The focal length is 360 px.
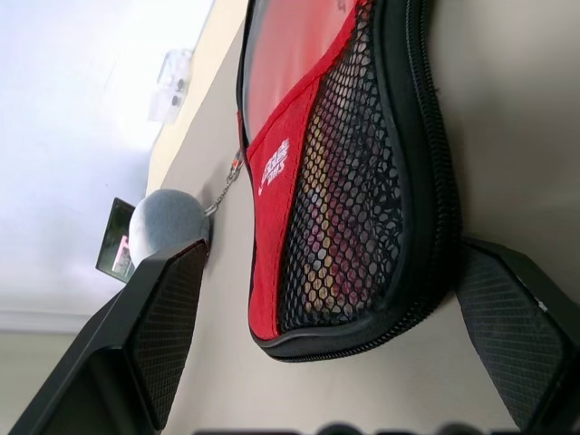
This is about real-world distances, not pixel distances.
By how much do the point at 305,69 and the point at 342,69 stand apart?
4.4 cm

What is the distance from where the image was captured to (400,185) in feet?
0.303

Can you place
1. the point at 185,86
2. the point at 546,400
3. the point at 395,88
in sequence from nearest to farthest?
the point at 546,400 → the point at 395,88 → the point at 185,86

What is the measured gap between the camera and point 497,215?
0.315 feet

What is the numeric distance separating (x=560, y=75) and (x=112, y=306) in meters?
0.126

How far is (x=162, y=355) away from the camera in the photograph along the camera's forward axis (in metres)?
0.071

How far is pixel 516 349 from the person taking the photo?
7.1cm

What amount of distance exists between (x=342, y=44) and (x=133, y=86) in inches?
26.56

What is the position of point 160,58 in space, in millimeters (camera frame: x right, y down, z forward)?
(-228, -291, 650)

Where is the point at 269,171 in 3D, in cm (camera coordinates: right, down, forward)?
(-0.8, -2.3, 17.8)

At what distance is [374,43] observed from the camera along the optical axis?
0.110m

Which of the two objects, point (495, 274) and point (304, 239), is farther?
point (304, 239)

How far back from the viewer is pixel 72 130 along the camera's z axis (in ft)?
2.526

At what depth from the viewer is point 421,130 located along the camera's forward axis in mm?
96

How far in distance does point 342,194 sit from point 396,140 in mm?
27

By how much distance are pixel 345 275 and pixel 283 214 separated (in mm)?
57

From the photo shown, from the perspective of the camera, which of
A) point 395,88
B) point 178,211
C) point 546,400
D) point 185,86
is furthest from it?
point 185,86

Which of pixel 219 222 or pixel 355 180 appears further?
pixel 219 222

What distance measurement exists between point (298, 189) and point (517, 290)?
3.66 inches

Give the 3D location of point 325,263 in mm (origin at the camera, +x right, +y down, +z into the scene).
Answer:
(14, 15, 120)

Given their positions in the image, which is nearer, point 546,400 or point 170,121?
point 546,400

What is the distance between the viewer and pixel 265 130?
19.8 centimetres

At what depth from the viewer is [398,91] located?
0.101m
